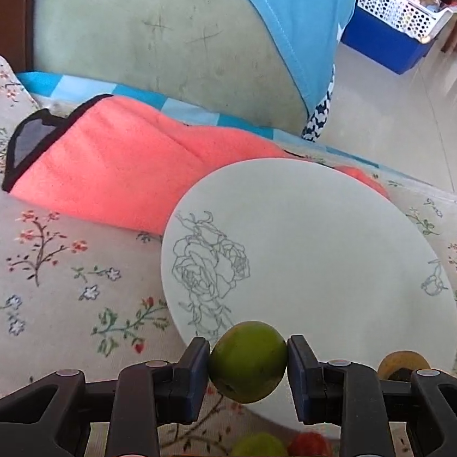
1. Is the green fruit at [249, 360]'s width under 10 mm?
Nope.
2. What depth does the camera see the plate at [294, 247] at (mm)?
270
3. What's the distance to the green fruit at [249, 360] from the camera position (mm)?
133
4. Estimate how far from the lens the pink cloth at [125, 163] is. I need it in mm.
258
